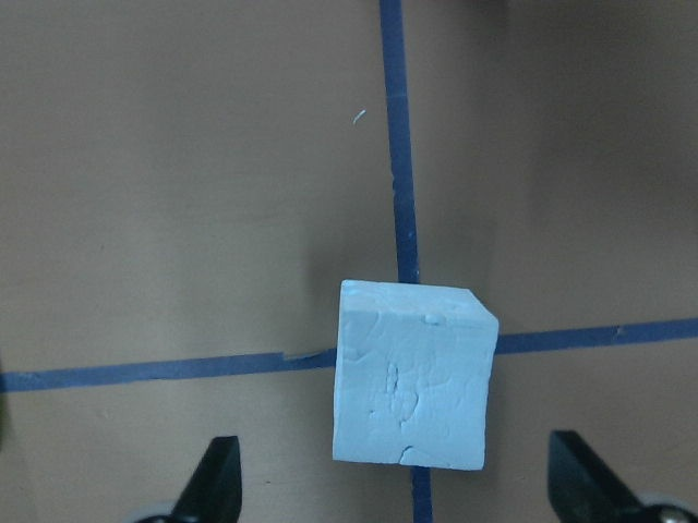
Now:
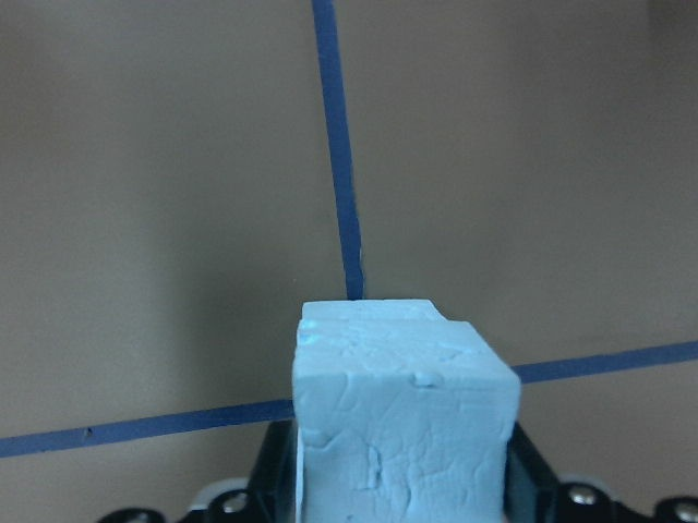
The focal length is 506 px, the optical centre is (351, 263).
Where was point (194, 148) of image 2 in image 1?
out of view
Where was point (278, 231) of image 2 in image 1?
out of view
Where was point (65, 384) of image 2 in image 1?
[606, 280]
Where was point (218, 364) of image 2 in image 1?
out of view
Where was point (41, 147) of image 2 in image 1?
[628, 32]
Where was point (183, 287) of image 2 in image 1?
out of view
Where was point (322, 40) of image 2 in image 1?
out of view
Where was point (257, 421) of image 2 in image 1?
out of view
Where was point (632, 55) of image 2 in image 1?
out of view
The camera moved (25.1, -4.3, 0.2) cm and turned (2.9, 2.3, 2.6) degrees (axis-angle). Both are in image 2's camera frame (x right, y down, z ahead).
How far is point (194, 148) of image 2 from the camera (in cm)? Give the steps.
In image 1: out of view, so can't triangulate
Depth ≈ 23.5 cm
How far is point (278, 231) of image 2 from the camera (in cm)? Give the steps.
In image 1: out of view, so can't triangulate
Depth ≈ 24.1 cm
